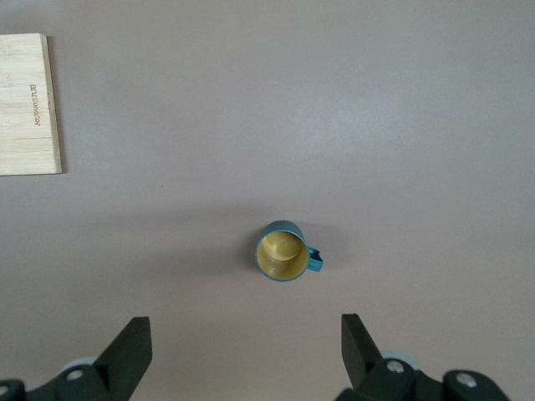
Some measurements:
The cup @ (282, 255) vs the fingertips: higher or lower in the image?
higher

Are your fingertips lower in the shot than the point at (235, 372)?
no

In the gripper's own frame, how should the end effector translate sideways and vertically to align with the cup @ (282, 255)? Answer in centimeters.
3.9 centimetres to the right, 8.6 centimetres down

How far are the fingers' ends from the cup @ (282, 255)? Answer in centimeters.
~42.8 centimetres

